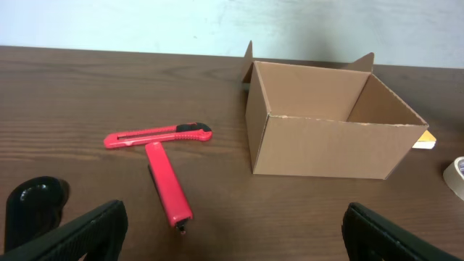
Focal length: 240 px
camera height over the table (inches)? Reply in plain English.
The camera is at 9.4 inches.
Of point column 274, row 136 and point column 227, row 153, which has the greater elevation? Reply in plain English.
It's point column 274, row 136.
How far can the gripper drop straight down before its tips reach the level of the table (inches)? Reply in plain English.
The tips are 6.0 inches up.
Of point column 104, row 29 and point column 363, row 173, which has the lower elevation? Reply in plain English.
Point column 363, row 173 is lower.
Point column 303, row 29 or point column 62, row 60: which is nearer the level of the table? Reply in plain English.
It's point column 62, row 60.
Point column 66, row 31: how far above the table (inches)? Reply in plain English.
Its height is 1.4 inches.
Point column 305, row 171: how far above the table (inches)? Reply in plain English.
Its height is 0.6 inches.
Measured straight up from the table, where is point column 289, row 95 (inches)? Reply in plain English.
It's 1.9 inches up.
